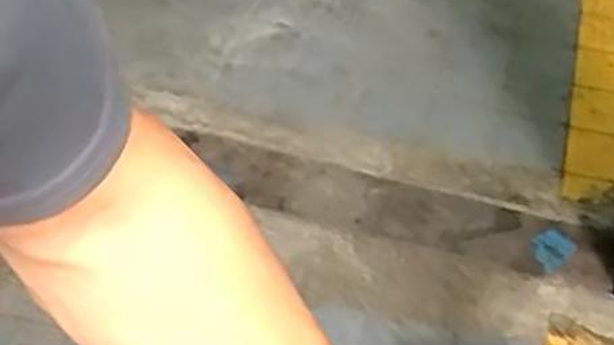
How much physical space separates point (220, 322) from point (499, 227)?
1349 mm

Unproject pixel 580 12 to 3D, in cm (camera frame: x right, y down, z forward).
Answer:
(68.9, -40.6, 226.4)

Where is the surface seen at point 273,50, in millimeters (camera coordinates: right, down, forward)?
(-72, -279, 2177)

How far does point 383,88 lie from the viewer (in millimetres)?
2037

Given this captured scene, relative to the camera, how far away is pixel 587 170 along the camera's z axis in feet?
6.122

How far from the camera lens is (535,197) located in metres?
1.758

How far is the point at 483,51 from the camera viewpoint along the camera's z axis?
2.076m

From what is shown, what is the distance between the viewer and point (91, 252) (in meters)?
0.381

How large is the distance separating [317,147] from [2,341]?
27.93 inches

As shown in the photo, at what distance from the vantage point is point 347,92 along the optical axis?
2035 mm

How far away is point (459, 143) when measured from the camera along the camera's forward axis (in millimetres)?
1895

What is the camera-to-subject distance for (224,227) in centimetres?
40.9

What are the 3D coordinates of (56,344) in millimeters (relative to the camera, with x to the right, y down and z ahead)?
(-391, 274, 1508)

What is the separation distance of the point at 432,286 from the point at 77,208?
1292 mm

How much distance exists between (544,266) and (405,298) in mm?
276

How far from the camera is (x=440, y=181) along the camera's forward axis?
182.6cm
